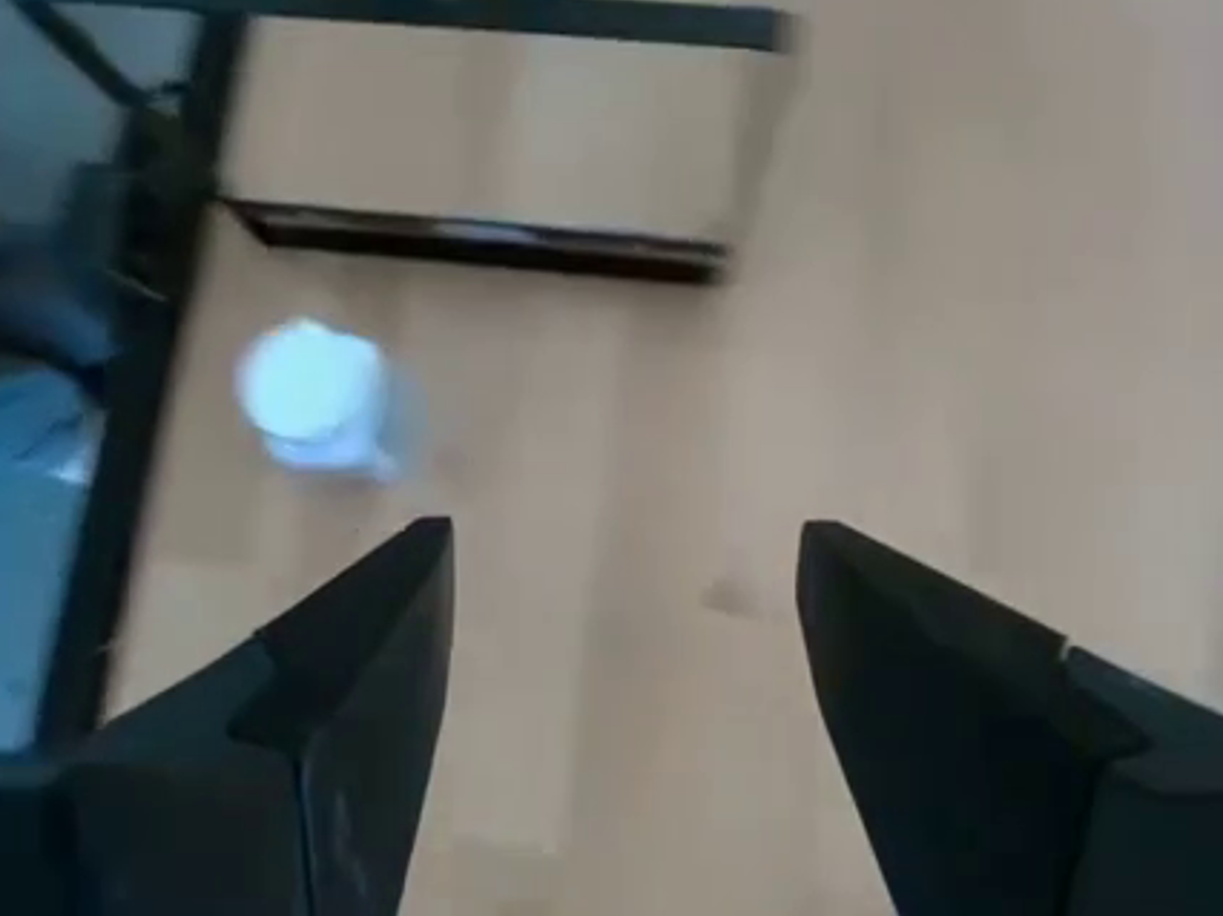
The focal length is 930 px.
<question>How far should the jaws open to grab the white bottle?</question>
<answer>Best guess: 5.2 centimeters.</answer>
